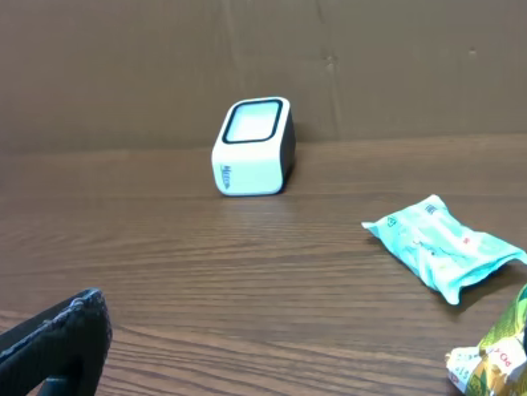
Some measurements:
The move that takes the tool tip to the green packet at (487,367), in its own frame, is 9.4 centimetres right, 13.1 centimetres down and 9.3 centimetres forward.
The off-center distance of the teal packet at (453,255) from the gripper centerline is 11.1 centimetres right.
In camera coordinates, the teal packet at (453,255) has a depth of 35.0 centimetres.
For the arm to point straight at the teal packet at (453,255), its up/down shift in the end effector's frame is 14.9 centimetres down.
